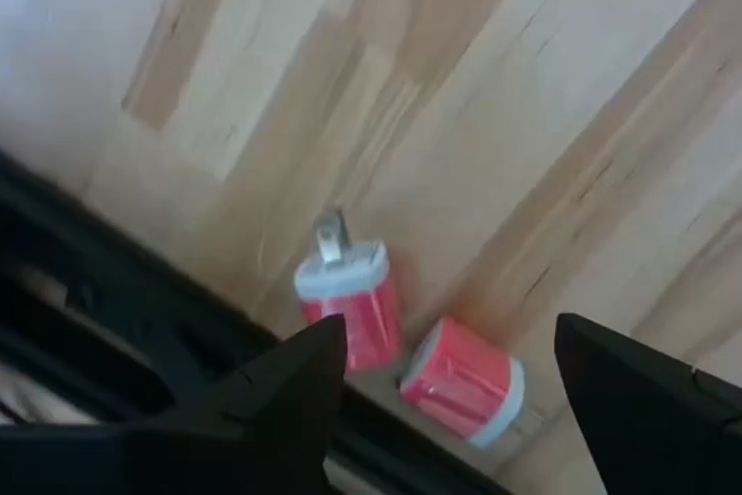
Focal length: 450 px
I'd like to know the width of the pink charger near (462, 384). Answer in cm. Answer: I'd say 4 cm.
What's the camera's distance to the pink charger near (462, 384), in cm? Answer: Approximately 15 cm.
